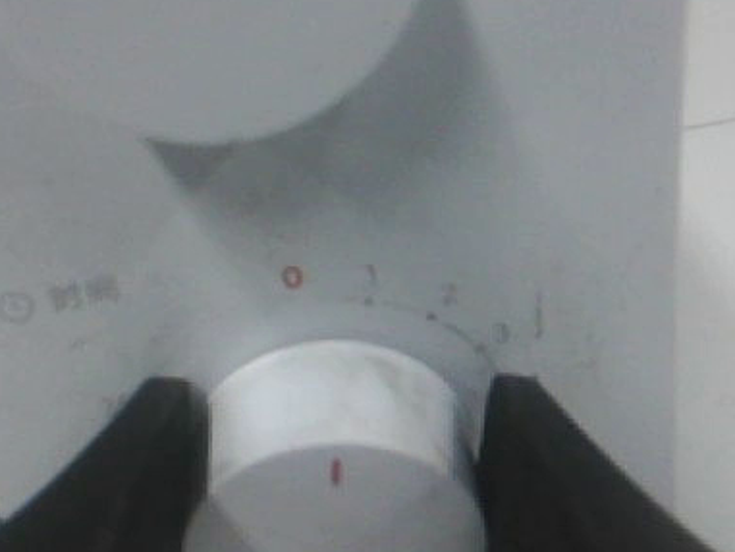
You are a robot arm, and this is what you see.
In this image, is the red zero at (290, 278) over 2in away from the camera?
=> yes
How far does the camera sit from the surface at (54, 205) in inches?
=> It's about 4.1in away.
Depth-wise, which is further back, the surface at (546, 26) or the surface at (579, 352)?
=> the surface at (579, 352)
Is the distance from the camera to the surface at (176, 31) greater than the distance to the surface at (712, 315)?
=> no
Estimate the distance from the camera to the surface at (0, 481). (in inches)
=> The surface at (0, 481) sits about 4.8in away.
